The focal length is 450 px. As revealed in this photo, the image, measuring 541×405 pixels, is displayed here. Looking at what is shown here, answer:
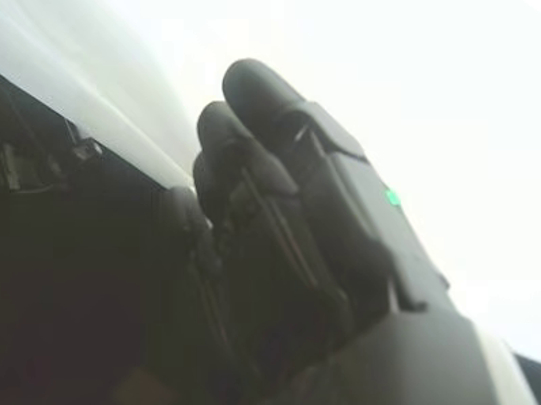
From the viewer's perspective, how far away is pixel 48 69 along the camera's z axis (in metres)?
0.389

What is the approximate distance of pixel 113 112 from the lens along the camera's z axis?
0.425 meters

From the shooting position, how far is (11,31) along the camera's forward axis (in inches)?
14.39

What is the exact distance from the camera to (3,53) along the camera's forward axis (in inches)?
14.66

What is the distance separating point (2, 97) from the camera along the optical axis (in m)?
0.380

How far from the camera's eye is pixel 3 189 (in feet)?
1.270
